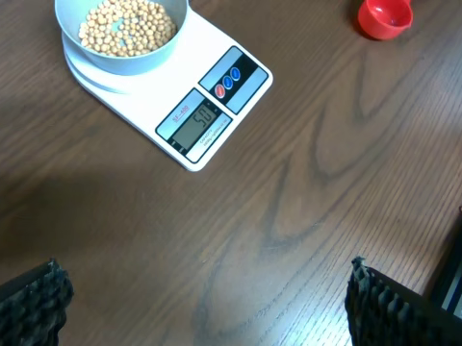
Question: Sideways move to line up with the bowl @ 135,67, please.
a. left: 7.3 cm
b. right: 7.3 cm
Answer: a.

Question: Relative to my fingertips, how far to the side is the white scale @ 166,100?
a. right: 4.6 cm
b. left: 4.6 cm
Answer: b.

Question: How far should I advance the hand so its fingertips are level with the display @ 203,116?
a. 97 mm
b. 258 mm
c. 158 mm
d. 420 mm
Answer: b.

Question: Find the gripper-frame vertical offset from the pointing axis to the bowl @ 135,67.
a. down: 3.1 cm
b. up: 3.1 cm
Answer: b.

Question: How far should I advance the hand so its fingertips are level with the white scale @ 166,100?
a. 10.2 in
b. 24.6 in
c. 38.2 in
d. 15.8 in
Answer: a.

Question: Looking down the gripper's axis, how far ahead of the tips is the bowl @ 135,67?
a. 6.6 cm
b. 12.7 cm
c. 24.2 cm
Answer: c.

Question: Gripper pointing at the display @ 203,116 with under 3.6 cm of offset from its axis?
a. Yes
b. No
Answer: a.

